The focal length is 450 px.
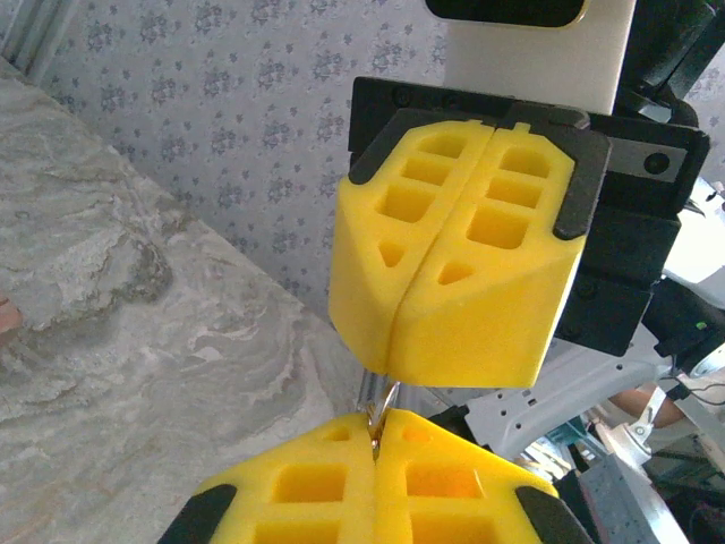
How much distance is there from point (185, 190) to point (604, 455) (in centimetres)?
122.6

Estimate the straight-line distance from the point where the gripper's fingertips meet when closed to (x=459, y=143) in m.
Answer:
0.069

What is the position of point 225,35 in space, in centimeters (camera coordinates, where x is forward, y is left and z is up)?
(64.7, 20.9, 34.8)

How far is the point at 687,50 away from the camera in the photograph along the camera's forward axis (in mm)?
175

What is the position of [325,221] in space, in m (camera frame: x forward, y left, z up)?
(0.731, 0.070, 0.084)

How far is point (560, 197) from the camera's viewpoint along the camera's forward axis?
0.287 ft

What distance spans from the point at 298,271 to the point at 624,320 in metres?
0.666

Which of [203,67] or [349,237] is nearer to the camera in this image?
[349,237]

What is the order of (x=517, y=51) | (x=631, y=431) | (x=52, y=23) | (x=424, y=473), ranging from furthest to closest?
(x=631, y=431) → (x=52, y=23) → (x=517, y=51) → (x=424, y=473)

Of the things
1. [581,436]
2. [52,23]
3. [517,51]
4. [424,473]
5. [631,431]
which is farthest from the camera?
[631,431]

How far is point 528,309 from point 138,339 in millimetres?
447

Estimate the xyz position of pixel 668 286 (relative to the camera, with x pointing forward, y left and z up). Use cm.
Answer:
(41.0, -28.0, -1.3)

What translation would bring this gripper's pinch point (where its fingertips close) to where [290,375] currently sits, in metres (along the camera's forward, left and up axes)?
(0.470, 0.099, -0.095)

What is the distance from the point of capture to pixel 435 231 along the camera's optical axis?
0.082 meters

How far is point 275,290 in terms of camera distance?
0.683 meters

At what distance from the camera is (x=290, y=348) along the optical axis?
60.5cm

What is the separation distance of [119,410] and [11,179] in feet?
0.964

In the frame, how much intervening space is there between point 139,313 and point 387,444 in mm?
460

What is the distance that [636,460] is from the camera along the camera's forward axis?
1226mm

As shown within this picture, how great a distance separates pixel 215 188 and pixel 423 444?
0.723m

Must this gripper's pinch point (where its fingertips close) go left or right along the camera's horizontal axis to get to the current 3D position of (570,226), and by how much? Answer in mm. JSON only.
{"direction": "right", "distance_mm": 36}

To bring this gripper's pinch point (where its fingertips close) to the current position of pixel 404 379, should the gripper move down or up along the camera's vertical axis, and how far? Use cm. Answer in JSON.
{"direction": "up", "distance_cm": 1.7}

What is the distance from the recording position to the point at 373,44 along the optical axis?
631 mm

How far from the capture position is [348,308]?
0.087m

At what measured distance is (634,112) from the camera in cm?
18.1

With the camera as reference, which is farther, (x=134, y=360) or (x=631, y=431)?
(x=631, y=431)

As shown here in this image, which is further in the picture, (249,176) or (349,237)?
(249,176)
